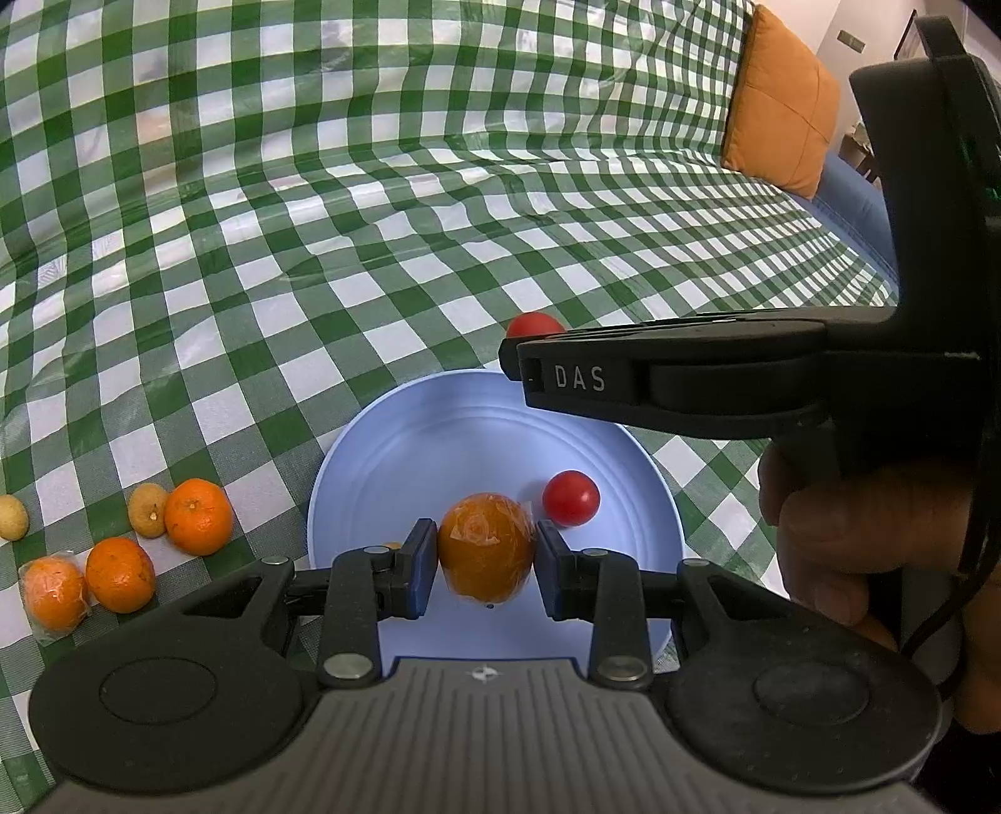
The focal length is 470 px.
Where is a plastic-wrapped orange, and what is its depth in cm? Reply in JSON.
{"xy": [485, 535], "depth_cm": 13.5}
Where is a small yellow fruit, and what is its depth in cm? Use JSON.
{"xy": [147, 501], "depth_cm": 18.7}
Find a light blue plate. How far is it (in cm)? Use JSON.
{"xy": [446, 436], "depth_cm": 26.4}
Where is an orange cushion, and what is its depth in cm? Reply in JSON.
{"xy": [783, 108], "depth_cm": 72.4}
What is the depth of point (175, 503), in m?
0.19
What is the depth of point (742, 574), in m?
0.26
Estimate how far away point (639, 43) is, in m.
0.51
